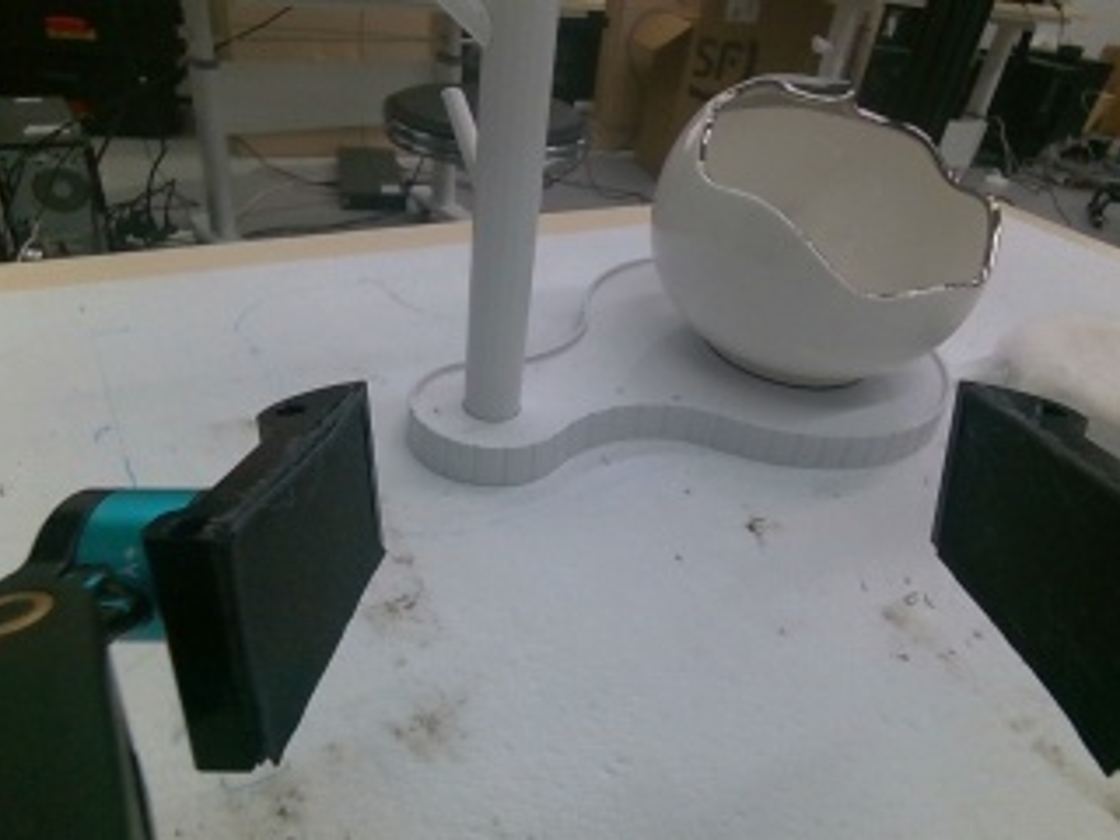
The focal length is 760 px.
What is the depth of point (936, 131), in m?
1.375
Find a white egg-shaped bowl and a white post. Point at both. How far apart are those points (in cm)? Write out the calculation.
White egg-shaped bowl: pixel (789, 288), depth ≈ 26.7 cm
White post: pixel (523, 43), depth ≈ 20.3 cm
Gap across the image ≈ 10.3 cm
Depth gap = 26.7 − 20.3 = 6.4 cm
Total distance = √(gap across the image² + depth gap²) = √(10.3² + 6.4²) = 12.1 cm
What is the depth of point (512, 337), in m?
0.253
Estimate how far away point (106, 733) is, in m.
0.050
